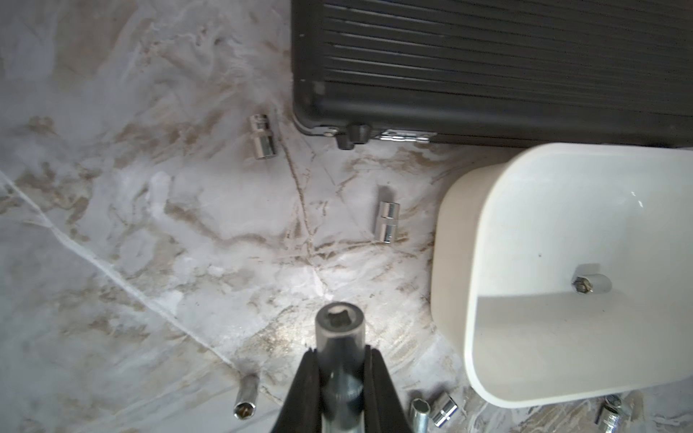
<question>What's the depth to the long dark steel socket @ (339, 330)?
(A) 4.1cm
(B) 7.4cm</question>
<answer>B</answer>
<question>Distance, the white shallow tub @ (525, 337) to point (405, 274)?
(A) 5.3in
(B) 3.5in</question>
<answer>A</answer>
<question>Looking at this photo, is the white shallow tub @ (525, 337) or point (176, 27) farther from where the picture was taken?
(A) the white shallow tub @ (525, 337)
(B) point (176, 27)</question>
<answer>A</answer>
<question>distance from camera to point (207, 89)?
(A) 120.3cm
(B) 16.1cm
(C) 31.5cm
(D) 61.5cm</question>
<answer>B</answer>
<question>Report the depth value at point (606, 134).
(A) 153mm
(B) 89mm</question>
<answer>A</answer>
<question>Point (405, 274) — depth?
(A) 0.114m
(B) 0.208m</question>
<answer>B</answer>
